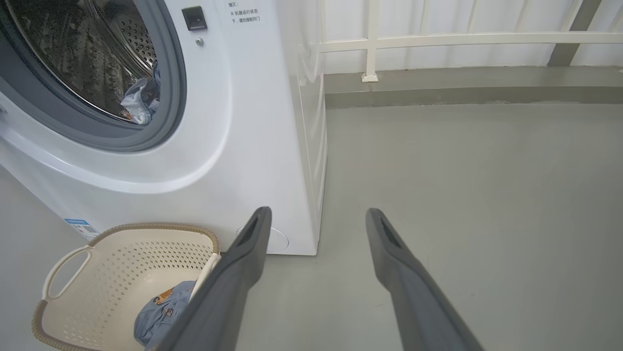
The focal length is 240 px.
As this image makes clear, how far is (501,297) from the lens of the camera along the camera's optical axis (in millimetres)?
410

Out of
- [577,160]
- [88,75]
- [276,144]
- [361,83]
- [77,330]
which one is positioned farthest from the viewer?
[361,83]

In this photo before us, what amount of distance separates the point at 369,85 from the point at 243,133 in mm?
851

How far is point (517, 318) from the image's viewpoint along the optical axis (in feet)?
1.252

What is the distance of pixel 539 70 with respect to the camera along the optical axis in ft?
3.252

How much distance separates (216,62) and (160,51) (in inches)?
2.52

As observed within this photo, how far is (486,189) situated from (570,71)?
89.5 cm

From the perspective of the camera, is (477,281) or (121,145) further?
(477,281)

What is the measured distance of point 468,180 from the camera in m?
0.640

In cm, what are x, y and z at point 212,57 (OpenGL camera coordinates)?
(-11.2, 13.4, -26.6)

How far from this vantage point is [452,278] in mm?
446

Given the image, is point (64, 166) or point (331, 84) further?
point (331, 84)

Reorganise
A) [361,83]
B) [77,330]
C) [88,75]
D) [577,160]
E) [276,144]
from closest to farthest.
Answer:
[276,144]
[77,330]
[88,75]
[577,160]
[361,83]

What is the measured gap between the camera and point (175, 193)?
0.403m

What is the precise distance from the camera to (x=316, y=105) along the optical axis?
471mm

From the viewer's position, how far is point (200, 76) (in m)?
0.283

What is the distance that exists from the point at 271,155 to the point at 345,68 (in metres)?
0.899

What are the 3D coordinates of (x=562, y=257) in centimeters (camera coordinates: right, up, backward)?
(49.1, -15.8, -44.9)

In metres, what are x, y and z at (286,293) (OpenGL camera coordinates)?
(-0.049, -0.225, -0.459)

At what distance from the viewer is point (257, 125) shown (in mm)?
302

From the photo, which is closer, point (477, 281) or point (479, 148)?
point (477, 281)

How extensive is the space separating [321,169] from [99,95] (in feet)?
1.582

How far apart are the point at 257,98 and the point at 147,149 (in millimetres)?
225
